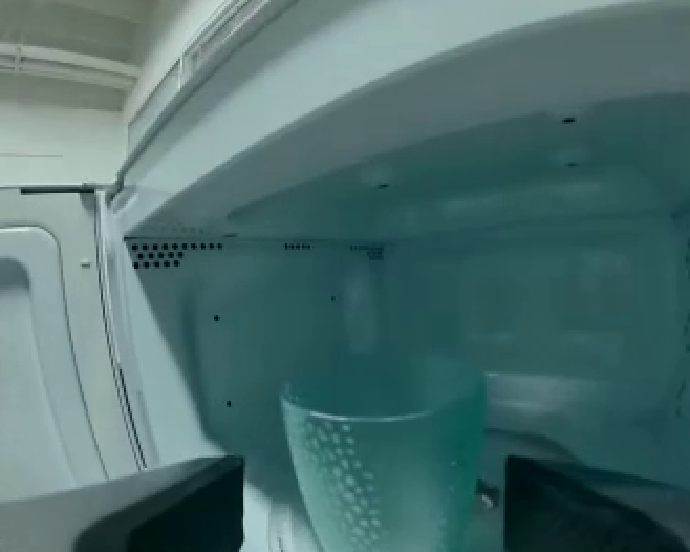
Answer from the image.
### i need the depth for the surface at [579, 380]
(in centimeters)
22.4cm

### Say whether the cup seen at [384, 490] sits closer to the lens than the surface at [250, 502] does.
Yes

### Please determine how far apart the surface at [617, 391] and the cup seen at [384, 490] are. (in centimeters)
24.9cm

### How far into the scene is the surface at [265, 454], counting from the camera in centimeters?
21.6cm

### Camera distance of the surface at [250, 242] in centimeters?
22.6cm

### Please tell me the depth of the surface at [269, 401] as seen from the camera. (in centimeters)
23.5cm

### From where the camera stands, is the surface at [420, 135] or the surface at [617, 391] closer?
The surface at [420, 135]

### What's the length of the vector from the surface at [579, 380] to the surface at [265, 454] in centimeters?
27.0cm

